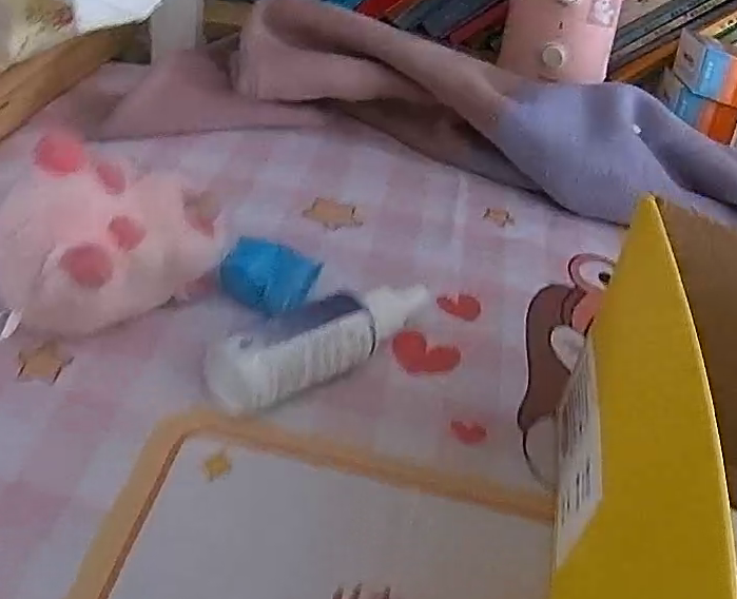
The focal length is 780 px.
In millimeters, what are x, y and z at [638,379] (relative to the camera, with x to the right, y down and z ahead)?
(93, 23, 258)

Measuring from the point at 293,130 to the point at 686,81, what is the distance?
0.320 meters

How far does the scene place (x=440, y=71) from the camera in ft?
1.704

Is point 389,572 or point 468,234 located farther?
point 468,234

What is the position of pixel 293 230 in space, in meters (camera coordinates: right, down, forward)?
(-0.042, -0.040, 0.452)

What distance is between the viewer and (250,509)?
289mm

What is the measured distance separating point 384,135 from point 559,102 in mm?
134

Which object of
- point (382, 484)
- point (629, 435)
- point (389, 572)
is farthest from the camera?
point (382, 484)

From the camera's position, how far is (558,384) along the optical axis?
1.259ft

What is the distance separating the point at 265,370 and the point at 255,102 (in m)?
0.283

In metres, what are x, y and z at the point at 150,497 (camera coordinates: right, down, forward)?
(-0.082, 0.075, 0.285)

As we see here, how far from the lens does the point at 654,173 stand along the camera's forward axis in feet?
1.688

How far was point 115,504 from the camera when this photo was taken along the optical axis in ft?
0.915

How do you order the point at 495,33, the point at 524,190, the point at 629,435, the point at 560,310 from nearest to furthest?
the point at 629,435
the point at 560,310
the point at 524,190
the point at 495,33

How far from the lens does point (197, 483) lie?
0.294 m

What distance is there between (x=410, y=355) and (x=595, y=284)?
0.151 metres

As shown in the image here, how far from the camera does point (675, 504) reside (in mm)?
195

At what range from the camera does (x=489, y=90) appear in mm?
510

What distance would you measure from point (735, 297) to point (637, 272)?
0.206ft

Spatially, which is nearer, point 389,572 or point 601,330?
point 389,572

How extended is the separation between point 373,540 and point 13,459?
146mm

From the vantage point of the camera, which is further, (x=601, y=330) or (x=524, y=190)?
(x=524, y=190)

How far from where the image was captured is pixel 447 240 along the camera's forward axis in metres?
0.471
